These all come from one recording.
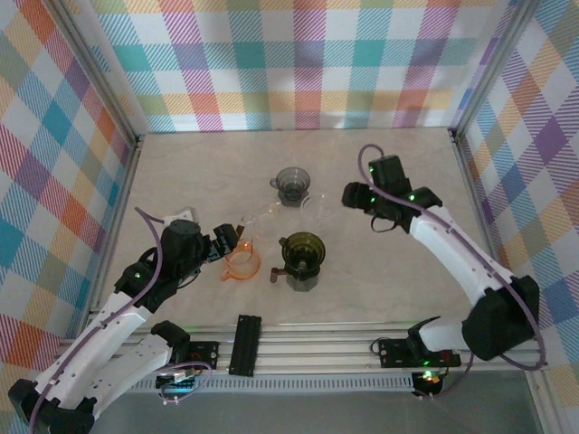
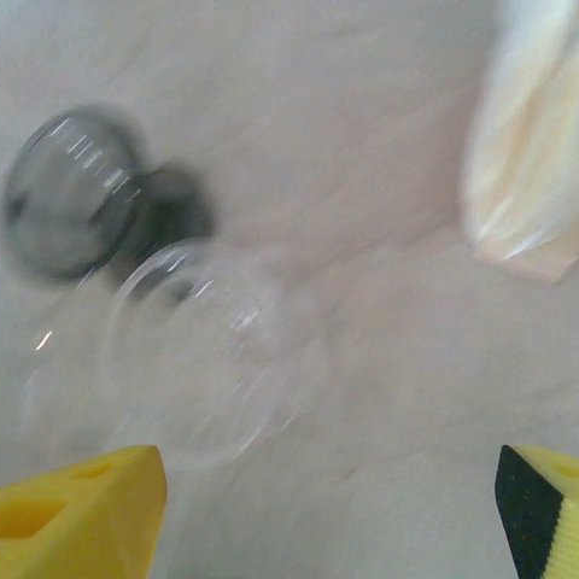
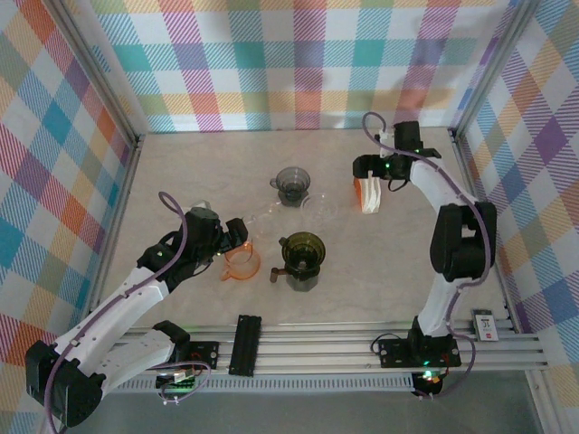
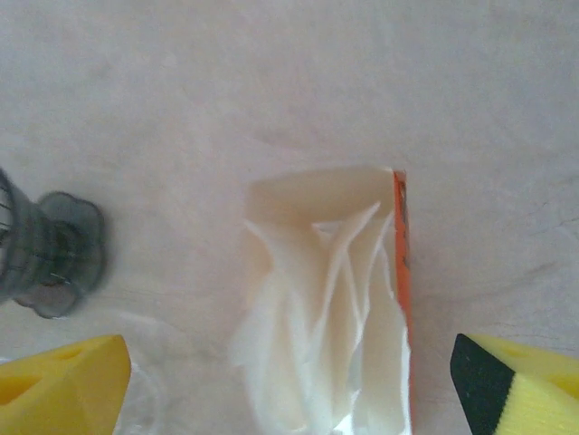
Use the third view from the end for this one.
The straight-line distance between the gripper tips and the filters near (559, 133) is 16.3 centimeters.
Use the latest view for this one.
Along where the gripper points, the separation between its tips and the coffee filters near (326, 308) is 2.2 centimeters.
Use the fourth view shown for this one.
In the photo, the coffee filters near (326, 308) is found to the right of the gripper.
